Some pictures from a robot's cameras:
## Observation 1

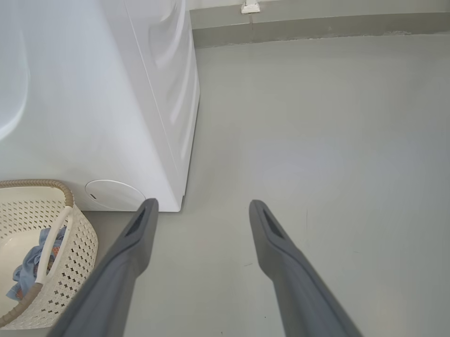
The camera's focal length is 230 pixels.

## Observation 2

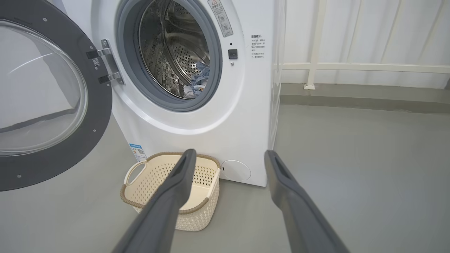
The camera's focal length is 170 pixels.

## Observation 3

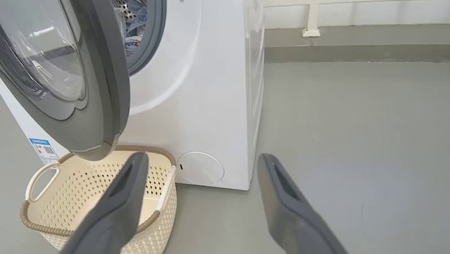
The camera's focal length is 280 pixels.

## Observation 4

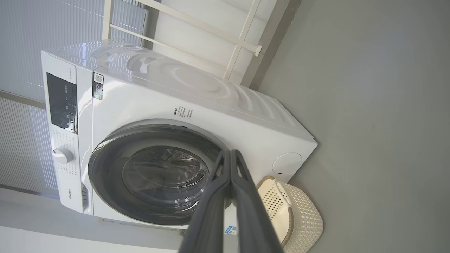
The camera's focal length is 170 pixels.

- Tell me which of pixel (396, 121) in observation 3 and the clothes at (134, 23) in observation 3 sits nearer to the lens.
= clothes at (134, 23) in observation 3
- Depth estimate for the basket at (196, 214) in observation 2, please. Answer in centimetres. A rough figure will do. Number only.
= 43
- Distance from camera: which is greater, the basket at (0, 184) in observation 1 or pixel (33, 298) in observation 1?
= basket at (0, 184) in observation 1
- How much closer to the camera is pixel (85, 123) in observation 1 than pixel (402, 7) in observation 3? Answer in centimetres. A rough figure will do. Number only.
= 91
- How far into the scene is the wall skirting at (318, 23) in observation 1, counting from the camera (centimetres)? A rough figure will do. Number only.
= 84
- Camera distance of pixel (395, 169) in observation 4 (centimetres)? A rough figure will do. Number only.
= 36
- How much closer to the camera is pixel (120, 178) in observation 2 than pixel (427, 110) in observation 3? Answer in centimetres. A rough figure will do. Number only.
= 13
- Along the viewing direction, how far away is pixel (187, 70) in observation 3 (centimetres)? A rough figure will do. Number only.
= 47
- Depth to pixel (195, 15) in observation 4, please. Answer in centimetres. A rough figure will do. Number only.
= 107
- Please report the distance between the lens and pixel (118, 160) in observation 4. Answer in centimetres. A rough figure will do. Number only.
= 52
